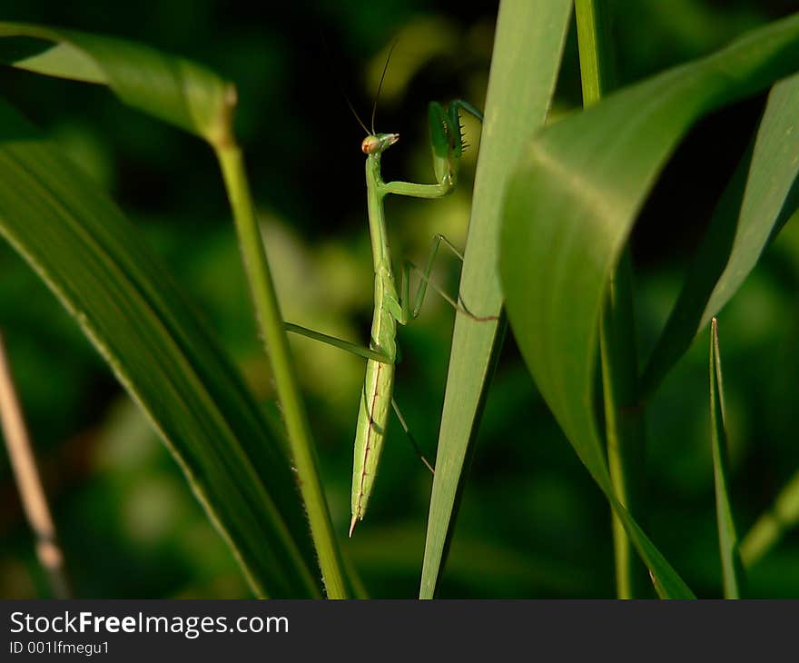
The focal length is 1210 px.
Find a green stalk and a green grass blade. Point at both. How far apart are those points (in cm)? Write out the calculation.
Green stalk: at (282, 362), depth ≈ 17.4 cm
Green grass blade: at (721, 476), depth ≈ 20.1 cm
Gap in the image plane ≈ 7.3 cm
Depth gap = 20.1 − 17.4 = 2.7 cm
Distance = √(gap in the image plane² + depth gap²) = √(7.3² + 2.7²) = 7.8 cm
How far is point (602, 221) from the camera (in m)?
0.165
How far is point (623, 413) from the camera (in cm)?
22.2
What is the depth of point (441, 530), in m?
0.201
